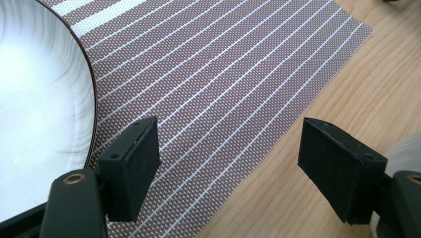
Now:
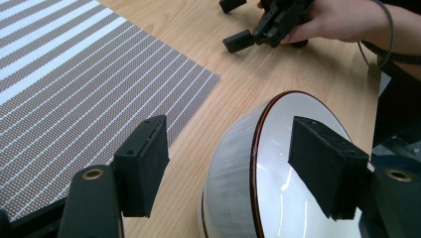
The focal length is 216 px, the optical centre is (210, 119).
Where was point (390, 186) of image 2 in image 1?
on the gripper
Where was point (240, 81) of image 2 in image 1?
[397, 41]
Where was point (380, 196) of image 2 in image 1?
on the gripper
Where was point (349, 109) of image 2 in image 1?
out of view
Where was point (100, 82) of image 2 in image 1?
[227, 10]
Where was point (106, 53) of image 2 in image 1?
out of view
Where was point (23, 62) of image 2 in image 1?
out of view
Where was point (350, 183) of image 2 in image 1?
on the gripper
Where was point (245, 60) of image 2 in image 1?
[404, 14]
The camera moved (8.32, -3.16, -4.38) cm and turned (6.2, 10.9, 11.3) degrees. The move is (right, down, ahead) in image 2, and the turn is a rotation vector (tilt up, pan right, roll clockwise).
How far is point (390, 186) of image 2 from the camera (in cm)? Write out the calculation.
Match in image 1: it moves with the camera, so can't triangulate
Depth ≈ 6.0 cm
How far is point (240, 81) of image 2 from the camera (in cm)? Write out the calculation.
Match in image 1: (397, 41)
Lens distortion: small
With the camera's turn undone = (397, 41) rotated by (-6.2, -10.9, -11.3) degrees = (317, 48)
Parallax in x = 317 - 240 = 77 px
Pixels from centre = 317 - 210 = 107 px
Depth = (focal length * move right - pixels from centre * move ahead) / parallax = (216 * 8.32 - 107 * (-4.38)) / 77 = (1797.12 - (-468.66)) / 77 = 2265.78 / 77 = 29.4 cm
